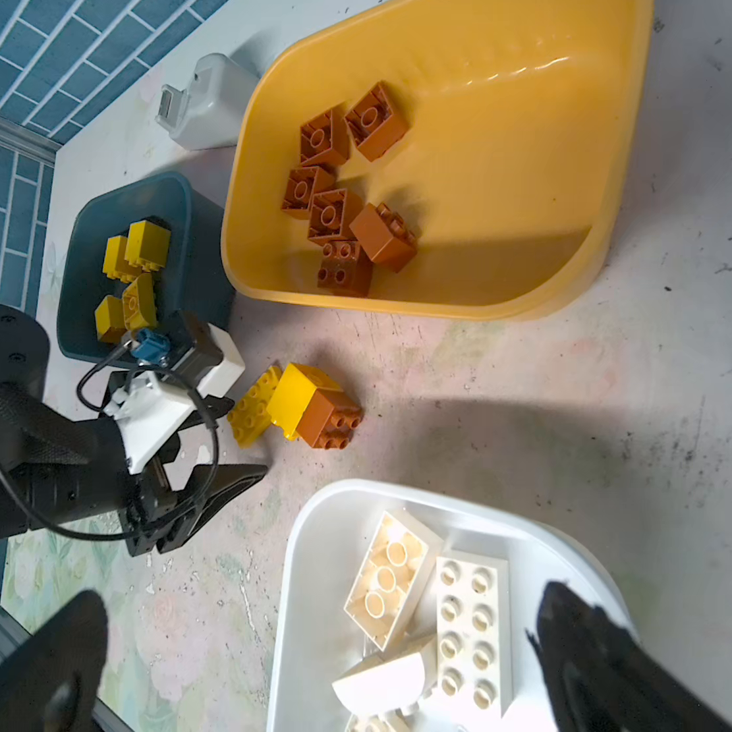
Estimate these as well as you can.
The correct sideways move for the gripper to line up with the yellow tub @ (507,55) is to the right.
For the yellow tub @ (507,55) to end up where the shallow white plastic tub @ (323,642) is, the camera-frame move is 4.3 inches to the left, 12.8 inches down and 0.2 inches forward.
